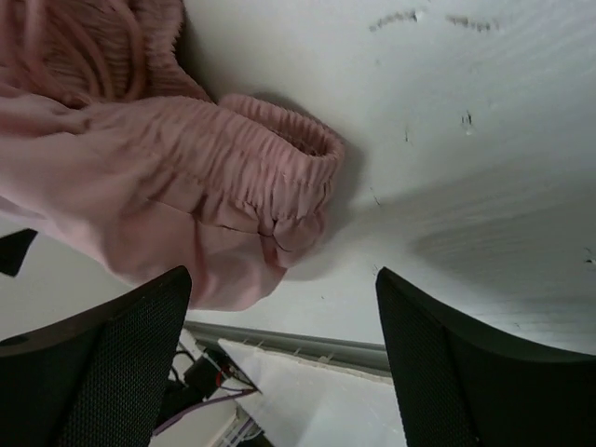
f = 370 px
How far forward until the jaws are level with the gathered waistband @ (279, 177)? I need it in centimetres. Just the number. 2.3
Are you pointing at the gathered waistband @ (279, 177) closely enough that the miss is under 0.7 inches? no
